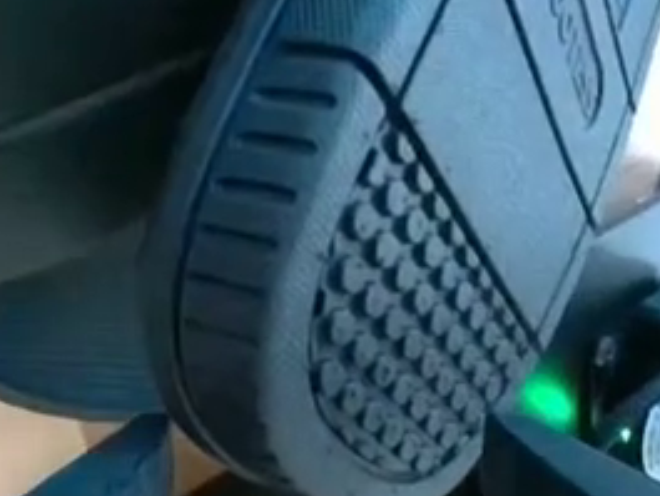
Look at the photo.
1. what is distance of the black slide at (397, 280) to the camera
I'd say 10.0 centimeters.
2. Compute the depth of the spot at (457, 148) in camera coordinates.
Roughly 10.4 centimeters.
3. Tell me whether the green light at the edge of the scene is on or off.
The green light is on.
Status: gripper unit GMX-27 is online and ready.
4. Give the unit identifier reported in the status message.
GMX-27
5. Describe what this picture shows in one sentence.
A close-up of the patterned sole of a dark bluish-grey shoe or slide, with another dark item behind it on the left and a green light on the right.
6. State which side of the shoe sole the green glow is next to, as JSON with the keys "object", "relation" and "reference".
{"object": "green glow", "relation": "to the right of", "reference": "shoe sole"}
